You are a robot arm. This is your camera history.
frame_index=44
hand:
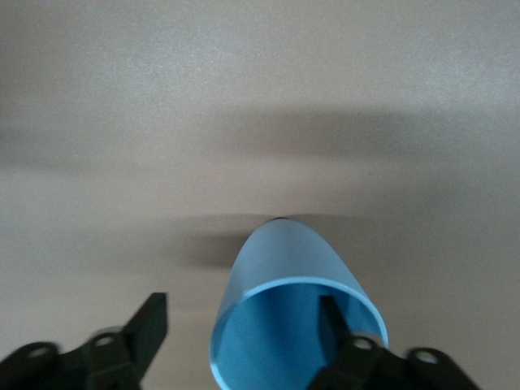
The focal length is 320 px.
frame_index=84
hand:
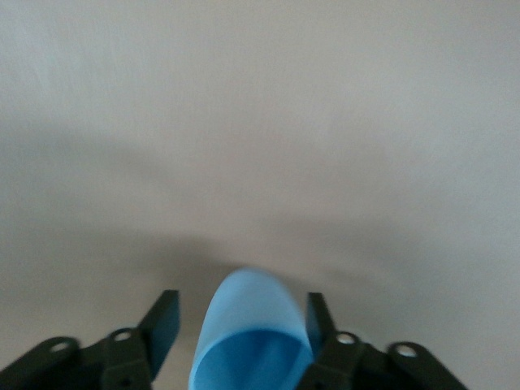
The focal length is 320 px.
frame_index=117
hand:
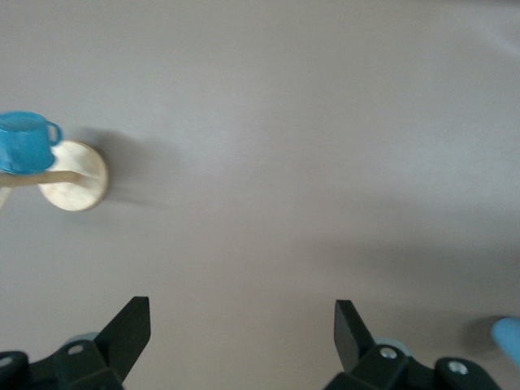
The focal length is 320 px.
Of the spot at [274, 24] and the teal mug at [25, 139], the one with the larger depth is the spot at [274, 24].
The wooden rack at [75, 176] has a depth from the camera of 57.2 centimetres.
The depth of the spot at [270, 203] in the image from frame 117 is 57.0 centimetres.
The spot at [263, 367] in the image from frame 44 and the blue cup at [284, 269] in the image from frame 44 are 6.7 centimetres apart.
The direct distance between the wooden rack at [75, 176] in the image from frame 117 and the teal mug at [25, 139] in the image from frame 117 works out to 15.2 centimetres.
